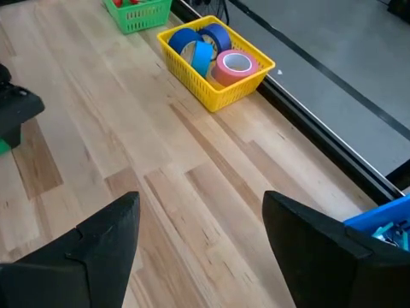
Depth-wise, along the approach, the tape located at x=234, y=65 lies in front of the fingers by 33.7 centimeters.
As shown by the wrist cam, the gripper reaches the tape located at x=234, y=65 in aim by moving up.
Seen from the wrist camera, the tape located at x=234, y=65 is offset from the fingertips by 7.1 centimeters to the right.
